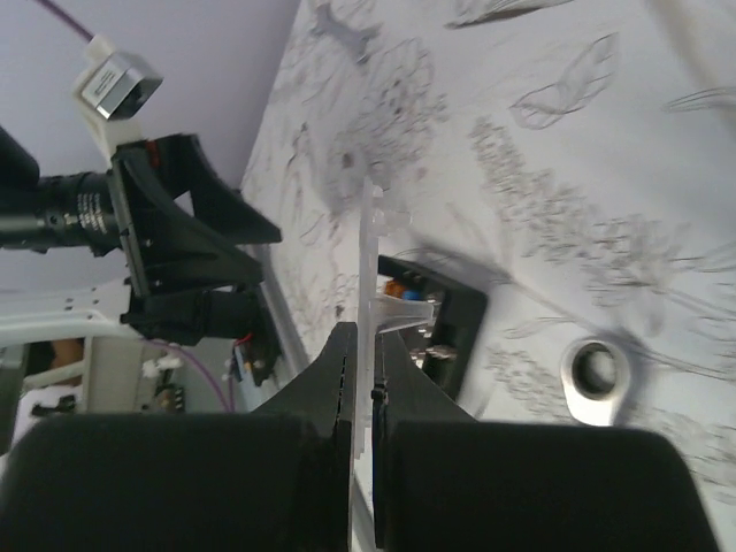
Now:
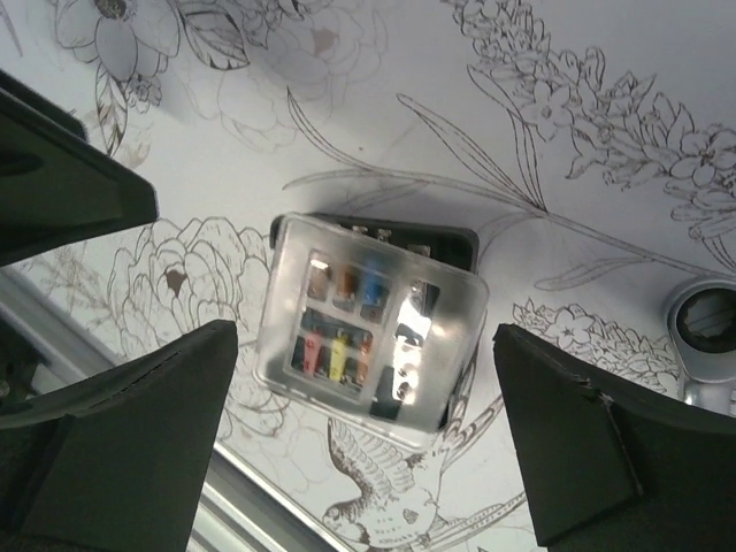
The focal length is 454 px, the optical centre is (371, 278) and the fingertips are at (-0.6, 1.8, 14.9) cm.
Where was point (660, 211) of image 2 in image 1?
[578, 282]
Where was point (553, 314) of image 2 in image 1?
[508, 357]
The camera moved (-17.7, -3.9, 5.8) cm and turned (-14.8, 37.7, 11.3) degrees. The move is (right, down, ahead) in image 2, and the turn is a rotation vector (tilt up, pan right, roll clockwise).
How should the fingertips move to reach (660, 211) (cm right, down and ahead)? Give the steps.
Same point in image 1: (578, 282)
Lens distortion: small
Without the rotation = (578, 282) rotated by (14.8, -37.7, -11.3) degrees = (251, 152)
Shift in x = 251 - 660 = -409 px
Pixels from centre = 251 - 371 = -120 px
Depth = (focal length × move right - pixels from centre × move ahead) / shift = (454 × (-17.7) - (-120) × 5.8) / (-409) = (-8035.8 - (-696)) / (-409) = -7339.8 / (-409) = 17.9 cm
Right of the camera ≈ 11.6 cm
Down from the camera ≈ -2.7 cm
Offset = (right, down, depth) - fingertips = (11.6, -2.7, 17.9) - (-0.6, 1.8, 14.9) = (12.2, -4.5, 3.0) cm
Between the fingers? no
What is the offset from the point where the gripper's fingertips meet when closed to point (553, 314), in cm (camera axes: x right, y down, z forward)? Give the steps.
Same point in image 1: (508, 357)
Lens distortion: small
Without the rotation = (508, 357) rotated by (14.8, -37.7, -11.3) degrees = (199, 238)
Shift in x = 199 - 553 = -354 px
Pixels from centre = 199 - 371 = -172 px
Depth = (focal length × move right - pixels from centre × move ahead) / shift = (454 × (-17.7) - (-172) × 5.8) / (-354) = (-8035.8 - (-997.6)) / (-354) = -7038.2 / (-354) = 19.9 cm
Right of the camera = (x - centre x) × depth / focal length = (553 - 371) × 19.9 / 454 = 8.0 cm
Down from the camera = (y - centre y) × depth / focal length = (314 - 278) × 19.9 / 454 = 1.6 cm
Offset = (right, down, depth) - fingertips = (8.0, 1.6, 19.9) - (-0.6, 1.8, 14.9) = (8.6, -0.2, 5.0) cm
Between the fingers? no
